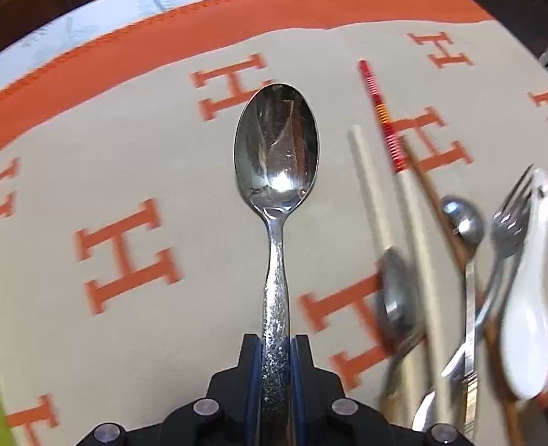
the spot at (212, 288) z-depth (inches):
5
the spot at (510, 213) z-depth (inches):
6
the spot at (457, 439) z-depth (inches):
2
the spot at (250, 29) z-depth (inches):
8
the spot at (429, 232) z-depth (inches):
6
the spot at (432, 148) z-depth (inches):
7
